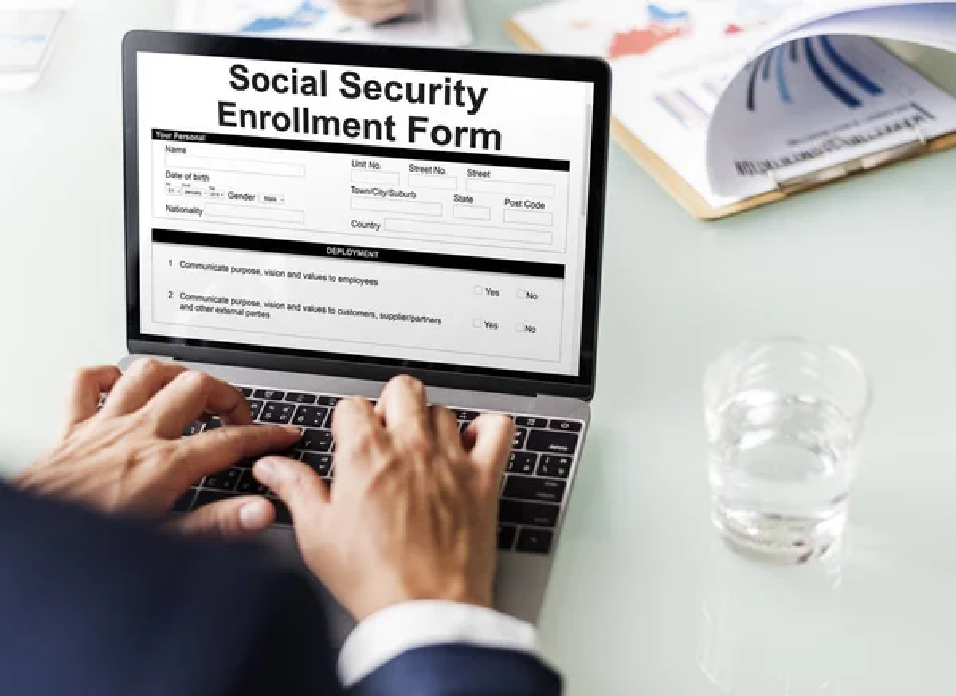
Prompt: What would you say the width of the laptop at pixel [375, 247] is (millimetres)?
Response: roughly 319 mm

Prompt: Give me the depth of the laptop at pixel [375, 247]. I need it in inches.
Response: Roughly 51 in from the viewpoint.

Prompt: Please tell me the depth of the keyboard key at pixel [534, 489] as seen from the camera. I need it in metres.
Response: About 1.24 m from the camera.

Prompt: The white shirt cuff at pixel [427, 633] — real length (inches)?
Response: around 4 in

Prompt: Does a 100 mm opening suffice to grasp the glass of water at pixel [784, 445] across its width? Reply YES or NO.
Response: YES

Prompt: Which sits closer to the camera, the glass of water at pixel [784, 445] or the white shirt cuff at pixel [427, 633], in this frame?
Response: The white shirt cuff.

